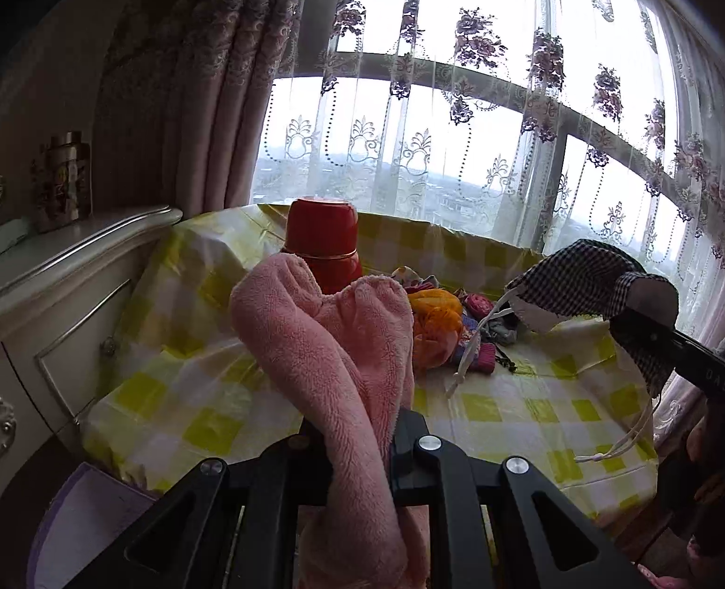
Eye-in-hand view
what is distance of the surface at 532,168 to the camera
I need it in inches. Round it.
23 in
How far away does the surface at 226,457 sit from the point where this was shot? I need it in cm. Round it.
24 cm
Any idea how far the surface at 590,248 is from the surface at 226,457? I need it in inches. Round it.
14 in
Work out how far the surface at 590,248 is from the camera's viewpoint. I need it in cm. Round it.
14 cm
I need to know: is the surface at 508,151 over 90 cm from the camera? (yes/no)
no
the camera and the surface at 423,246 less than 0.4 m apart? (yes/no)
no
